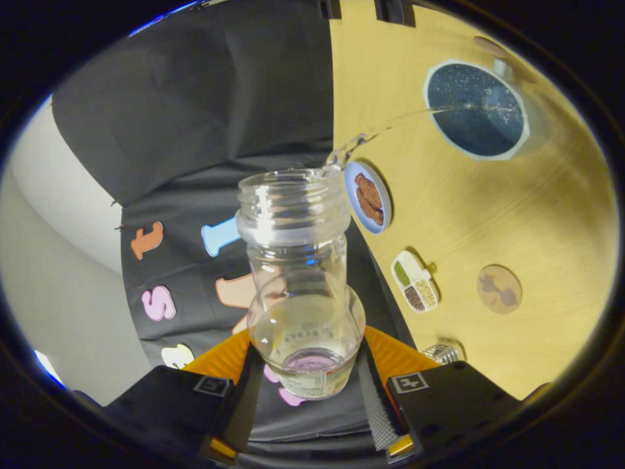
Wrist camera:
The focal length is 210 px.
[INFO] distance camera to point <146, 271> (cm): 95.5
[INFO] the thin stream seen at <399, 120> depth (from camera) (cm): 31.6
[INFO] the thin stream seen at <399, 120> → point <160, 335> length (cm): 135.9
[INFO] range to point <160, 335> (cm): 78.5
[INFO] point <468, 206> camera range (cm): 24.6
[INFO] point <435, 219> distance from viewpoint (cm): 32.9
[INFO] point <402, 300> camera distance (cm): 52.4
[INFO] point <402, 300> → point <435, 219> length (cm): 30.9
